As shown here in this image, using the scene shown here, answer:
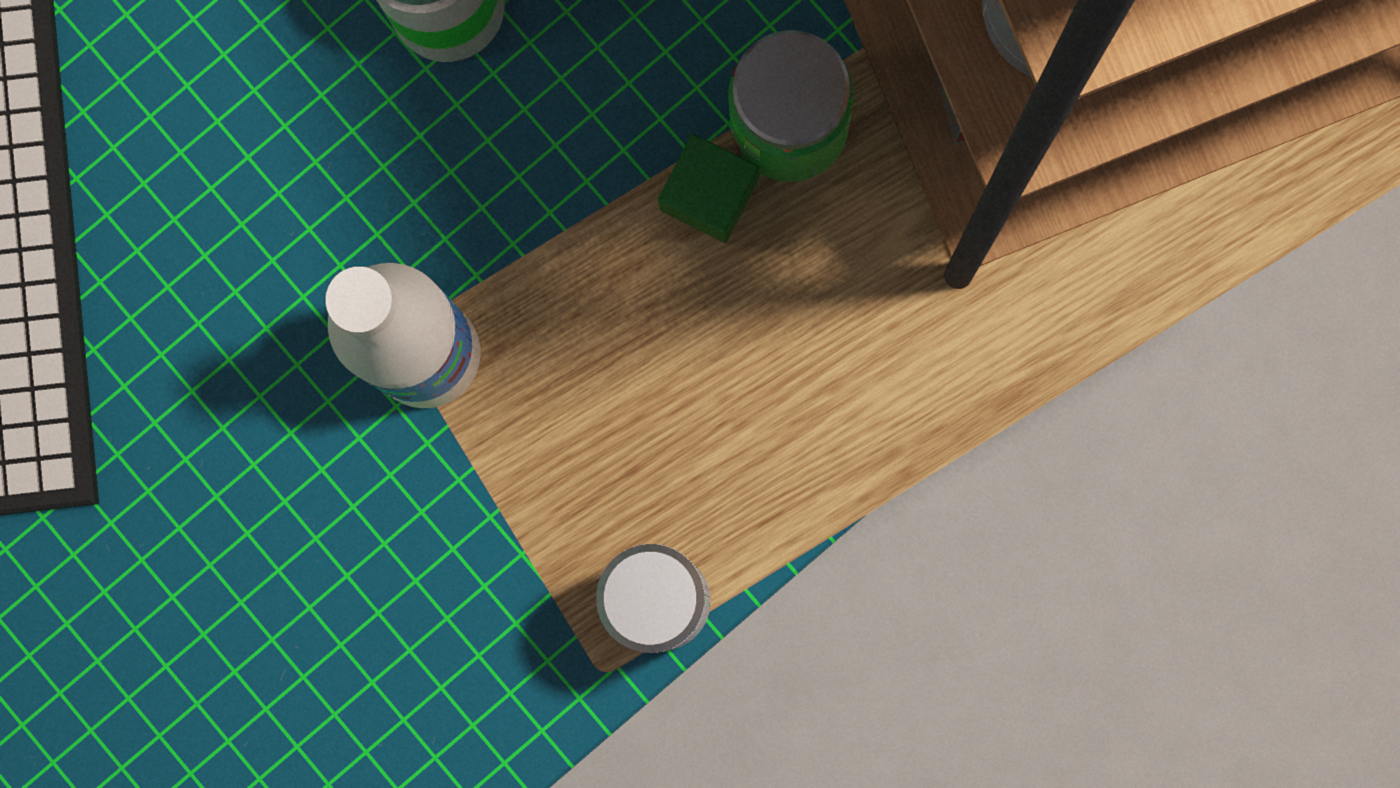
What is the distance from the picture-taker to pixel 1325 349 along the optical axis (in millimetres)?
2328

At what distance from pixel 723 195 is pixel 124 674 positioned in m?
0.41

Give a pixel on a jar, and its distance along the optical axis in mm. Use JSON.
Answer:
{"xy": [790, 105], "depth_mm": 1312}

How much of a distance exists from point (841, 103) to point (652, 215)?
5.83 inches

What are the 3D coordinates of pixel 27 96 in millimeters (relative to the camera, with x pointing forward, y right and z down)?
(1409, -366, -162)

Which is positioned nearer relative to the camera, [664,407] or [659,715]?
[664,407]

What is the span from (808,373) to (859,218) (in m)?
0.09

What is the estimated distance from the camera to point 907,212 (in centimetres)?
140.7

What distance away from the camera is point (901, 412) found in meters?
1.40

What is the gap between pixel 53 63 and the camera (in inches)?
55.69

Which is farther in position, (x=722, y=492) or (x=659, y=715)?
(x=659, y=715)

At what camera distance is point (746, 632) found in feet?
7.61

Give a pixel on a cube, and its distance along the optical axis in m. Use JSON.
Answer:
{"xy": [708, 188], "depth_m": 1.371}

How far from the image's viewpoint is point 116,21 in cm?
142.9

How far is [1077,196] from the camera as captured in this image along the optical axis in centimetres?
139.9

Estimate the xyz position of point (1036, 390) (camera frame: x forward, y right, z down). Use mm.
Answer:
(1397, 182, -2)

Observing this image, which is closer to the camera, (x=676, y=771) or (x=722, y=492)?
(x=722, y=492)

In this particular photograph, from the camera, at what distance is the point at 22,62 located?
1411 mm

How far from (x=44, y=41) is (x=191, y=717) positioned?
1.237ft
